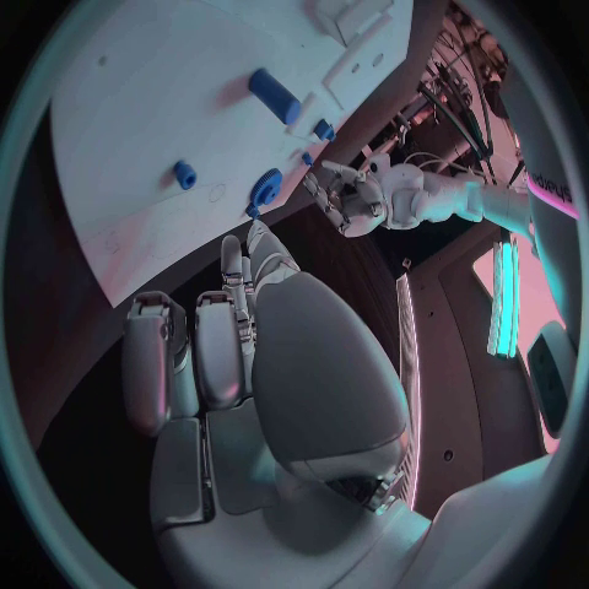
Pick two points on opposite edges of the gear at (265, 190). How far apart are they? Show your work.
True span ≈ 7.8 cm
Edges: (248, 214), (280, 170)
Apparent span = sqrt((280 - 248)^2 + (214 - 170)^2) = 54 px
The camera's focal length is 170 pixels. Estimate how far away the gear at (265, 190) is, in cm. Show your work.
Depth = focal length * true span / apparent span = 170 * 7.8 / 54 = 24.6 cm
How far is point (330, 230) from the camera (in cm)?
148.4
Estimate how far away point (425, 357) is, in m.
1.45
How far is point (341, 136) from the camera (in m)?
0.31
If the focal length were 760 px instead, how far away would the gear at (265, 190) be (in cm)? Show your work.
Depth = focal length * true span / apparent span = 760 * 7.8 / 54 = 109.8 cm
